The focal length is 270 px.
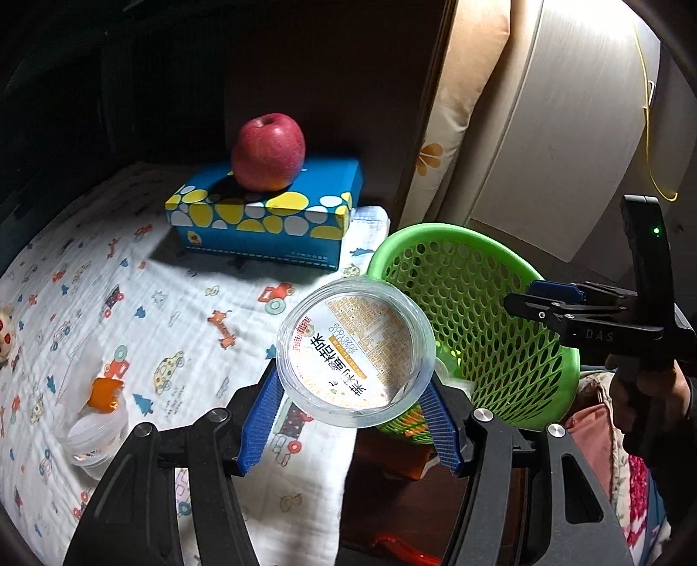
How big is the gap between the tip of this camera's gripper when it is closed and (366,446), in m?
0.384

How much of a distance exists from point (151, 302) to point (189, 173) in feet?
1.199

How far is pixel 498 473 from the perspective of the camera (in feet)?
0.157

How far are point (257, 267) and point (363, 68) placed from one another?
0.294 metres

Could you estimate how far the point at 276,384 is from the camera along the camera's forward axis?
0.106 metres

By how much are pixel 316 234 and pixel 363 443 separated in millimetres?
372

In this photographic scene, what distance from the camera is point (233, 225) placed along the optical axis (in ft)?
0.878

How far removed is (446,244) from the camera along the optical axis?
0.332 meters

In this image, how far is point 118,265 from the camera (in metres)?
0.289

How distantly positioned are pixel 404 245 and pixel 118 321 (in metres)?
0.358

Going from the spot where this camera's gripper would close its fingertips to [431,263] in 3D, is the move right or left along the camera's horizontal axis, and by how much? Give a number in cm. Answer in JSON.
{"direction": "right", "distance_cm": 11.5}

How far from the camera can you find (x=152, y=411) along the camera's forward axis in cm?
18.7

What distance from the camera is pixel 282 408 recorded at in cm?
21.0

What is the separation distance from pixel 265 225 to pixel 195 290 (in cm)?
11.6

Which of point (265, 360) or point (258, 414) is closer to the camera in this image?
point (258, 414)

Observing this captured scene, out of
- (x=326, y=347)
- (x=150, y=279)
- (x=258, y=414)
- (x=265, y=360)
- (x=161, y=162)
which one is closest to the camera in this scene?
(x=258, y=414)

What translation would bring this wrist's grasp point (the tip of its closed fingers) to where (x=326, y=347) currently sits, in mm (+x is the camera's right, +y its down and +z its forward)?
(-9, -12, -14)

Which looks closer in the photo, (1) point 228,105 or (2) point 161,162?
(1) point 228,105

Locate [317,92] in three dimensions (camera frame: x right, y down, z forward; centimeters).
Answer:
(-4.1, -27.6, 28.5)

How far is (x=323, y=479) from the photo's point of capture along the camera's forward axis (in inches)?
6.78

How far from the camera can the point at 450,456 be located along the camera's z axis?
6.9 cm

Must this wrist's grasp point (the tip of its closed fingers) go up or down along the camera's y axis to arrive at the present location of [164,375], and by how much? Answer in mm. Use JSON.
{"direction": "down", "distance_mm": 44}

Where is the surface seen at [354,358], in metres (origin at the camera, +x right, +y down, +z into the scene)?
(0.003, 0.027, 0.114)

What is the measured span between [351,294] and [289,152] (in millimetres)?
187

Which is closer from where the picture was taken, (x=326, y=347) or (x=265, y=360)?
(x=326, y=347)

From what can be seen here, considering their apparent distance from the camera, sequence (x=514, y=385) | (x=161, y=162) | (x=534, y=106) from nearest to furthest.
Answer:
(x=514, y=385) < (x=534, y=106) < (x=161, y=162)

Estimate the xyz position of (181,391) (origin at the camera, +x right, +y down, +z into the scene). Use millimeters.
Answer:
(-156, 89, 206)
